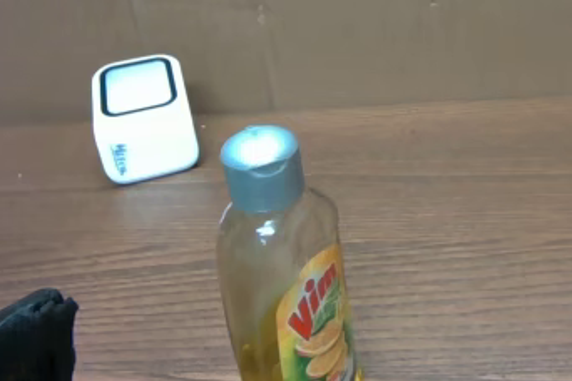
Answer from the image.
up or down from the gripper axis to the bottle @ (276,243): Down
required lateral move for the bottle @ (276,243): Left
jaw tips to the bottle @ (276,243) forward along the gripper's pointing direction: 10.4 centimeters
